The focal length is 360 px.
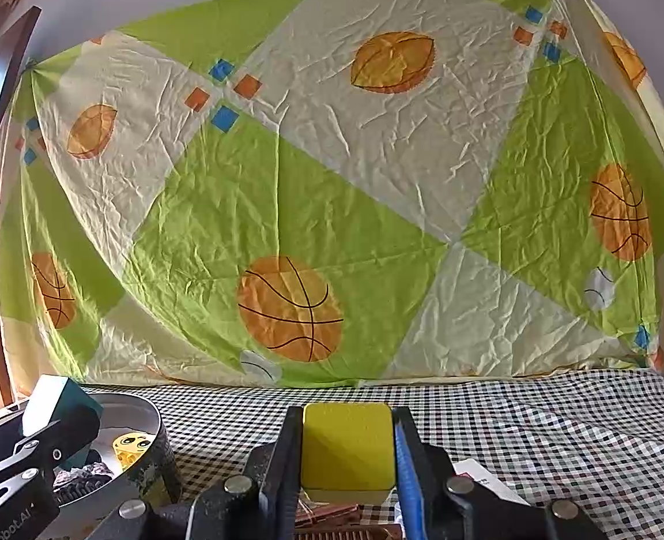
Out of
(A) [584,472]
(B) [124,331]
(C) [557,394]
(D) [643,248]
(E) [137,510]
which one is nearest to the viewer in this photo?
(E) [137,510]

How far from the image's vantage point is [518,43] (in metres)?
0.458

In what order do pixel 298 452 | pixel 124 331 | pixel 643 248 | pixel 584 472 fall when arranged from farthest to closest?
pixel 124 331
pixel 643 248
pixel 584 472
pixel 298 452

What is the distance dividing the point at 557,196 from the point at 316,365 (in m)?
0.454

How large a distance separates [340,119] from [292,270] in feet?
0.773

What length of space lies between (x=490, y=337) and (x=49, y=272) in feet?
2.724

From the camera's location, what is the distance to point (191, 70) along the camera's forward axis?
52.1 centimetres

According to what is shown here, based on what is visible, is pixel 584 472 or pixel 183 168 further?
pixel 183 168

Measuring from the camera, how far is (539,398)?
0.390m

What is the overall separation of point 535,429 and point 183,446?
0.413m

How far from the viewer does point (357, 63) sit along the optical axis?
491 mm

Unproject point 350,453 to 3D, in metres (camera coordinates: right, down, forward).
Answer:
(0.005, 0.053, 0.093)

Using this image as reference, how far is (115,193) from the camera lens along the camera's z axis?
0.539 metres

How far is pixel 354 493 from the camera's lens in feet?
0.288

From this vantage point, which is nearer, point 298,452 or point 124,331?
point 298,452

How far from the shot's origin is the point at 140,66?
534 millimetres

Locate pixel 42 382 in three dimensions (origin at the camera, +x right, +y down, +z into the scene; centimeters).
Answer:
(-15.8, 5.2, 13.6)

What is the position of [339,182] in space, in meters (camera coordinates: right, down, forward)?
(0.010, -0.125, 0.497)

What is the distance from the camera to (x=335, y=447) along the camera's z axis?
0.095 meters

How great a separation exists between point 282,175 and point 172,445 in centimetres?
39.4

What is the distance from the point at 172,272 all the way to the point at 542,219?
576 mm

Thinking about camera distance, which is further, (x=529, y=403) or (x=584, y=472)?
(x=529, y=403)

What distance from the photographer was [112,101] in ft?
1.776
